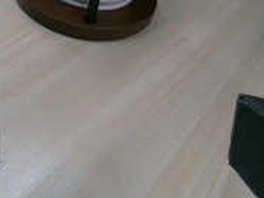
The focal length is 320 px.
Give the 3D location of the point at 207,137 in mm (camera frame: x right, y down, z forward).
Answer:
(41, 21, 184)

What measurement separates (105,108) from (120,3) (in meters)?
0.08

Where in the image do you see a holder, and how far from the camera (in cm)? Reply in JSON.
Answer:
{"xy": [73, 19], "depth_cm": 19.9}

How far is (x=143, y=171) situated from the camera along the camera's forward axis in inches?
6.12

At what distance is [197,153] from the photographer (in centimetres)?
17.4

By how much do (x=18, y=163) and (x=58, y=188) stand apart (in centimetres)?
2.1

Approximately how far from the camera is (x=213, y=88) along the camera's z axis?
21.5 cm

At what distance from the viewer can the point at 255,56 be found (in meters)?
0.26

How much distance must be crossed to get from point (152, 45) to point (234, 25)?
0.307 ft

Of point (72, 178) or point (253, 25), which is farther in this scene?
point (253, 25)

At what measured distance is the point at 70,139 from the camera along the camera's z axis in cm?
15.3

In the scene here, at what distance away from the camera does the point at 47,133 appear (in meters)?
0.15

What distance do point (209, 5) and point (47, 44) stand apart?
165 mm

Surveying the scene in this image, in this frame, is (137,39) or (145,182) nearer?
(145,182)

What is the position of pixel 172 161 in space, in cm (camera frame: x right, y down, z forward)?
(2.0, 3.1, 16.6)

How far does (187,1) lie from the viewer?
0.28m

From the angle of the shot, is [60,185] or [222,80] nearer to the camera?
[60,185]

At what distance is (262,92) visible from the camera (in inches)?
8.97
